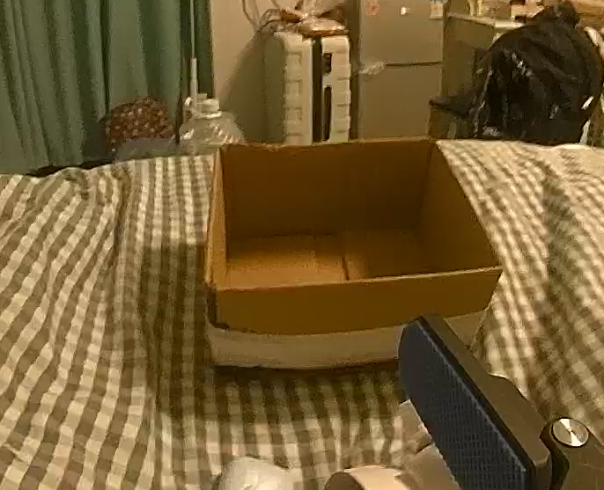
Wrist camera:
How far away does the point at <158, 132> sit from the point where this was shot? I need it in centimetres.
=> 221.8 cm
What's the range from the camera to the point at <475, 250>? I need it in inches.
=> 16.9 in
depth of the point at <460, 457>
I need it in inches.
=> 3.6 in
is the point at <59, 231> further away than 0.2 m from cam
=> Yep
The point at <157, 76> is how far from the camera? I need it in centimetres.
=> 228.9 cm
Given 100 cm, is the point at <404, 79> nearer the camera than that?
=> Nope
